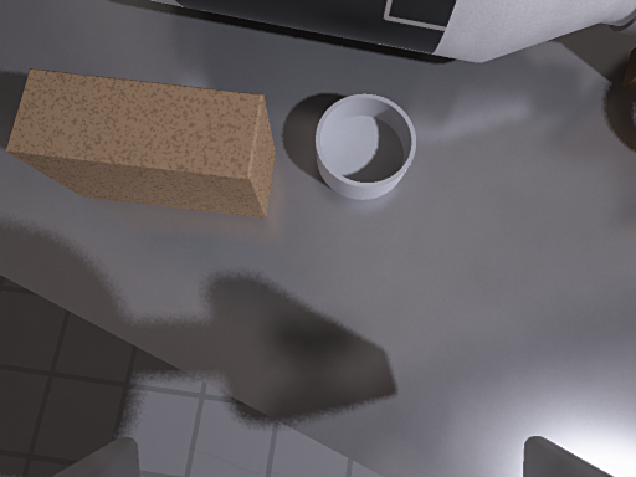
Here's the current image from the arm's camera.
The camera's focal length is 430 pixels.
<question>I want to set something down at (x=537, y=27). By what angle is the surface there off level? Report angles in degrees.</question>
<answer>85</answer>
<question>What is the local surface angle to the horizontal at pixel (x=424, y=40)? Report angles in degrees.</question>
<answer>79</answer>
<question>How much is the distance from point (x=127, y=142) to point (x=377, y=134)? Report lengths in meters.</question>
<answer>0.09</answer>
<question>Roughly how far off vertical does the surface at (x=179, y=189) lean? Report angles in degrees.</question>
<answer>0</answer>
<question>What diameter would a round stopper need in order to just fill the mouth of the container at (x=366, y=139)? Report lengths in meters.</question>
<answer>0.03</answer>
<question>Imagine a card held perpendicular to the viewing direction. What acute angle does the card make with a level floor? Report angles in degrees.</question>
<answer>13</answer>
